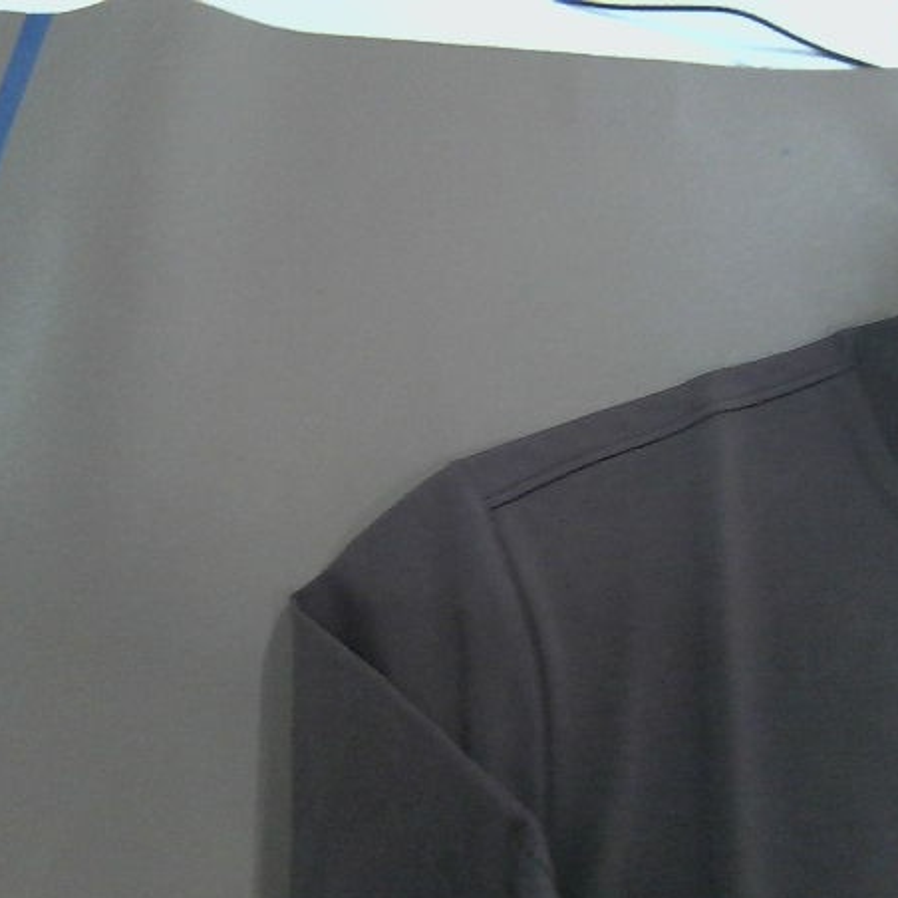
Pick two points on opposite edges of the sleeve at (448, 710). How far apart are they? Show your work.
True span ≈ 6.6 cm
Edges: (295, 710), (543, 710)
Span in pixels = 543 − 295 = 248 px
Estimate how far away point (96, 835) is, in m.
0.230
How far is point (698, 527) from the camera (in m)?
0.273
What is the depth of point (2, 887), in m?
0.224
